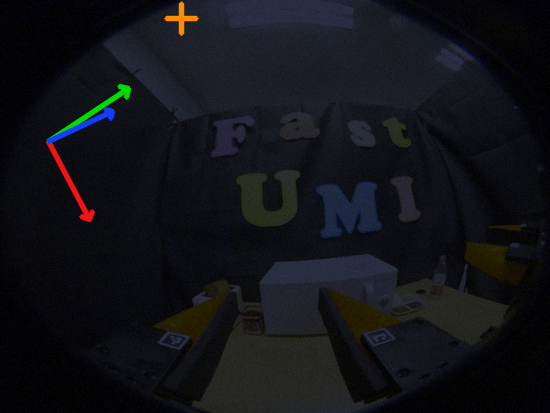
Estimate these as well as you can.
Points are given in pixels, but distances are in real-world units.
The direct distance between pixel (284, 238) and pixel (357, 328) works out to 89.8 centimetres.
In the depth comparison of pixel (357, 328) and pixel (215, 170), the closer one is pixel (357, 328).
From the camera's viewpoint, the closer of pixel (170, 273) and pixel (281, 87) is pixel (170, 273).
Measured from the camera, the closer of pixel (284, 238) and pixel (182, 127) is pixel (284, 238).
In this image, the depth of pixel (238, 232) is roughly 96.1 centimetres.
